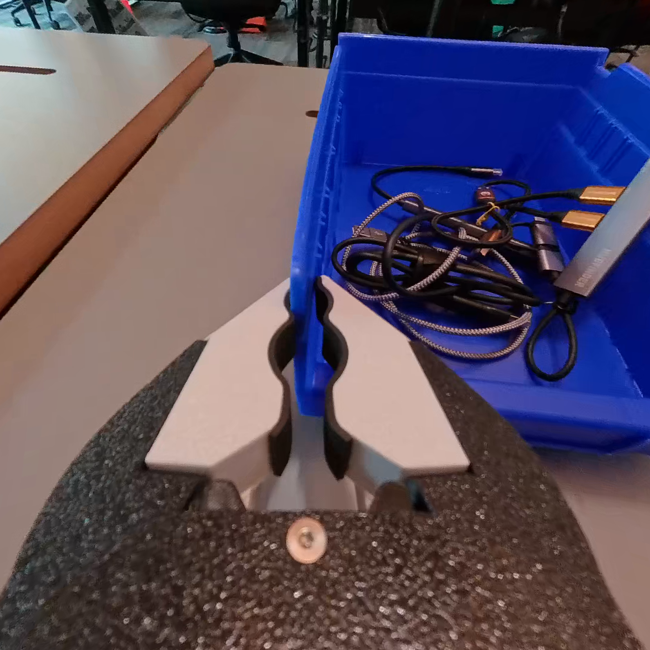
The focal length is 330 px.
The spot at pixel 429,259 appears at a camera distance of 21.4 cm.
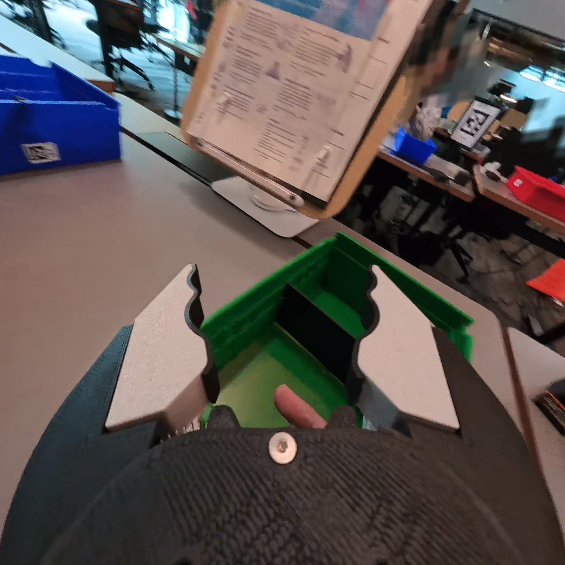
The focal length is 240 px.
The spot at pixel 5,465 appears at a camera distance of 17.7 cm.
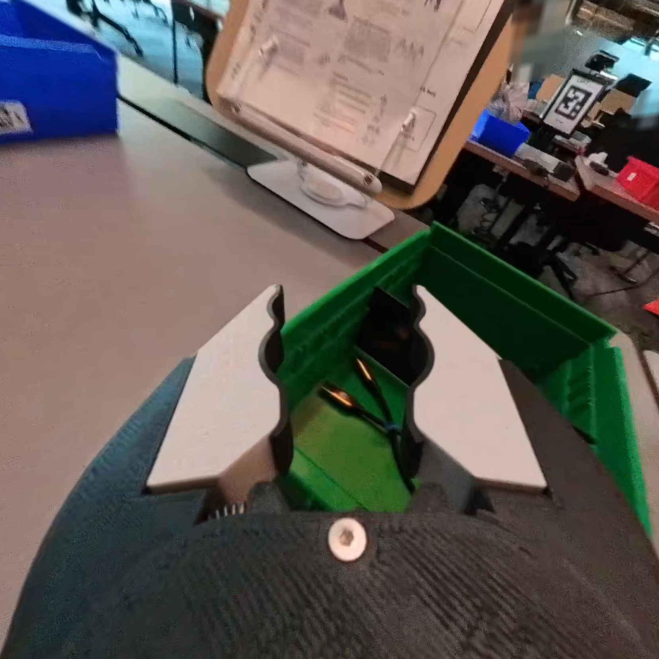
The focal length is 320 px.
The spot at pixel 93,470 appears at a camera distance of 6.7 cm.
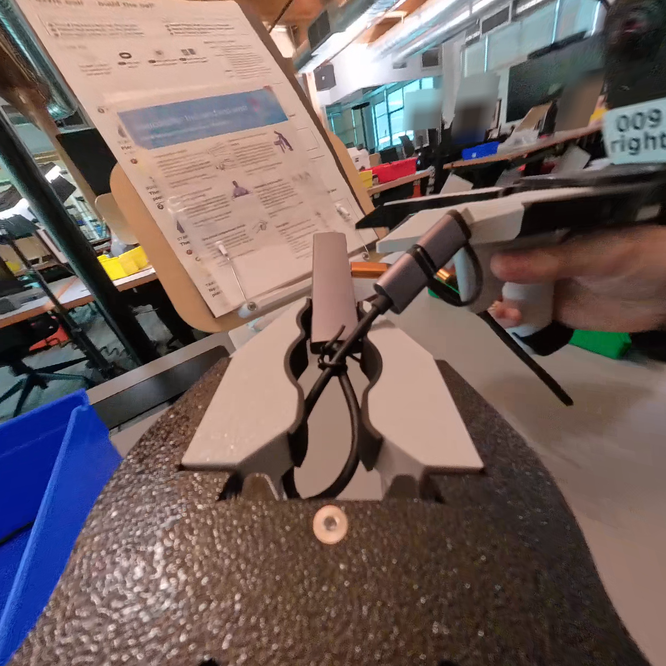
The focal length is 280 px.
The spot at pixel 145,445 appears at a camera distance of 6.7 cm.
